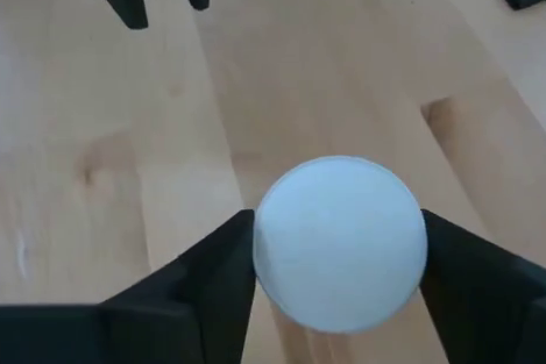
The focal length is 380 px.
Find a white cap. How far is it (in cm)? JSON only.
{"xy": [339, 245], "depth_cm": 9.0}
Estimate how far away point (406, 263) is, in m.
0.088
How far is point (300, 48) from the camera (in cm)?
19.6
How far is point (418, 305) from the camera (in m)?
0.138
